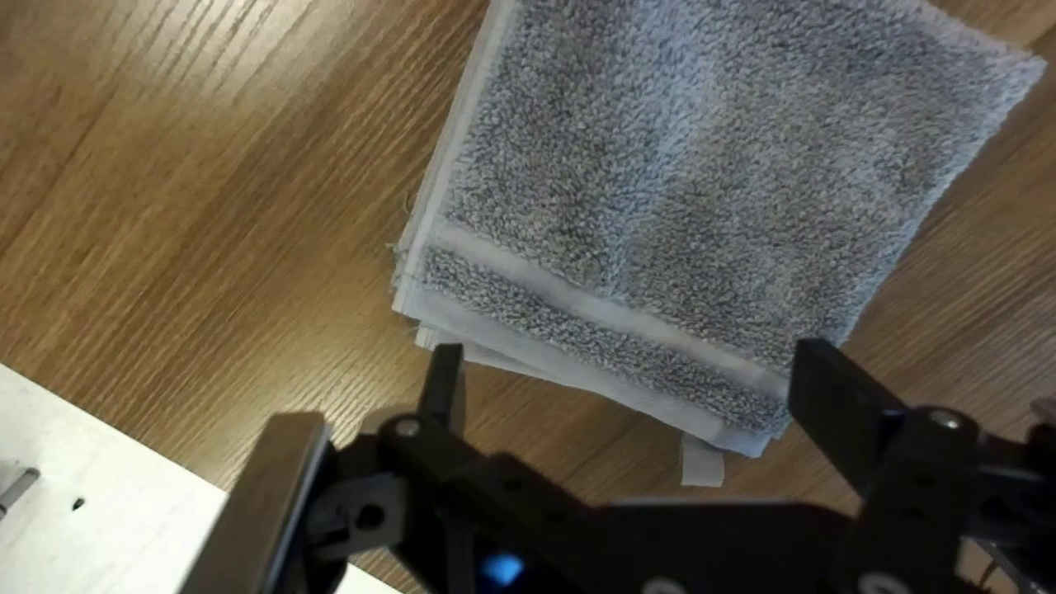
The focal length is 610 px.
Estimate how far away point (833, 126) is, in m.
0.203
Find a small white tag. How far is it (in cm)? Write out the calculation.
Position in the image: (701, 462)
Endpoints: (680, 460), (723, 460)
Apparent size = 723 - 680 = 43 px
True size ~ 1.9 cm
Depth = focal length * true size / apparent size = 610 * 1.9 / 43 = 27.0 cm
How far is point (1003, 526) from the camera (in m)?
0.115
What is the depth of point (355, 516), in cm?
11.2
